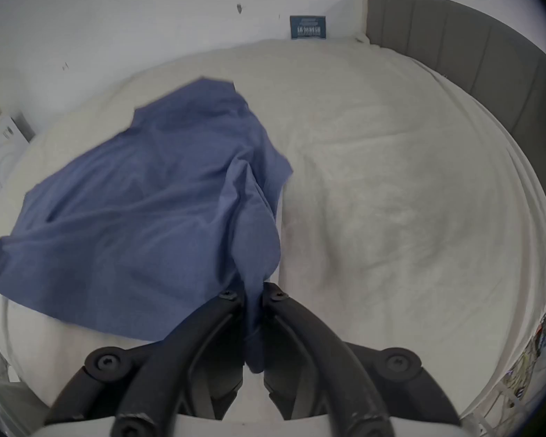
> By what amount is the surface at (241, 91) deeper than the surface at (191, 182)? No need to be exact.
0.12 metres
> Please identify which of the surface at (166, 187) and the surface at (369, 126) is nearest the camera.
The surface at (166, 187)
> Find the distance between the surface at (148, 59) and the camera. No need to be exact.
0.59 metres
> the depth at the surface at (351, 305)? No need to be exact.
0.15 metres
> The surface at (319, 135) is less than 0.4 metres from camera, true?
Yes
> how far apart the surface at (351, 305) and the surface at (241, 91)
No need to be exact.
0.38 metres
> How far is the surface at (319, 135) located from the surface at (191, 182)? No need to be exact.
0.18 metres
